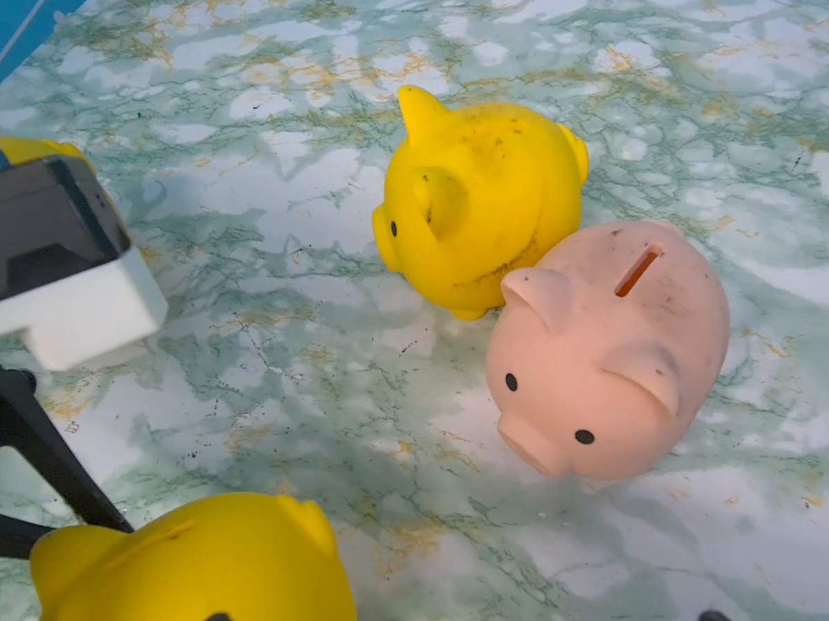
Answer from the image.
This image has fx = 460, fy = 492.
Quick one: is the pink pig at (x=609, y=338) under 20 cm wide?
Yes.

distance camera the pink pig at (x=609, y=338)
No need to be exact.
Looks like 18 cm.

